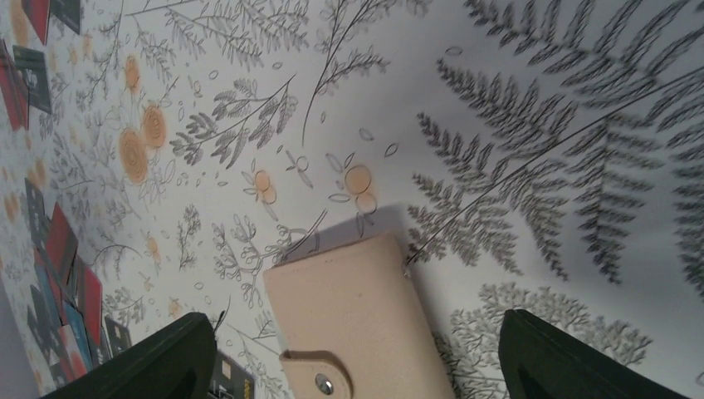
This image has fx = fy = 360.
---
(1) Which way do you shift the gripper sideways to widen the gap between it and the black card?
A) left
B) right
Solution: B) right
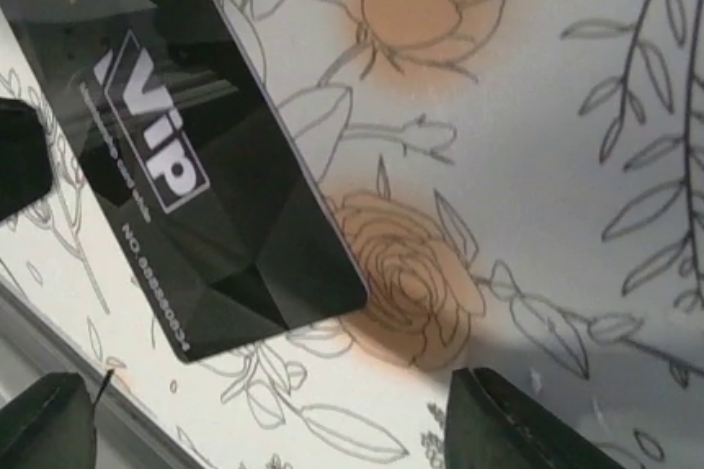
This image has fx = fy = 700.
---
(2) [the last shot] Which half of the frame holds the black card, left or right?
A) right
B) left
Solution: B) left
